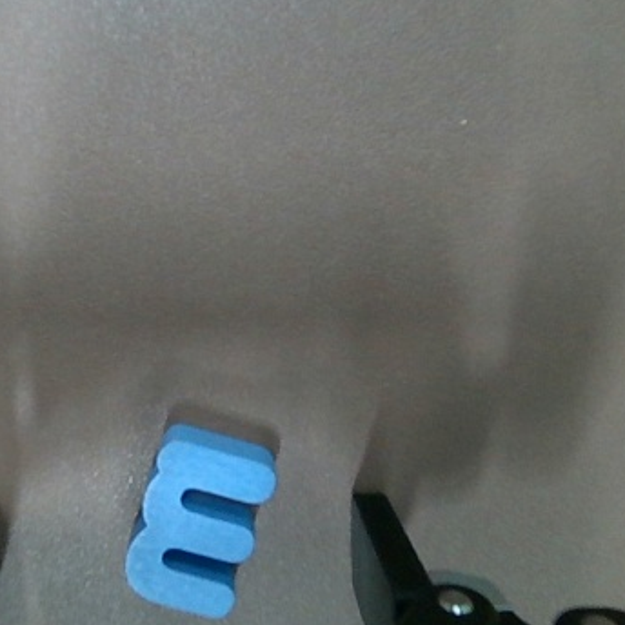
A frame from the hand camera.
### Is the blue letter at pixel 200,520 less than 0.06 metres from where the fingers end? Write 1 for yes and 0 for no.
1

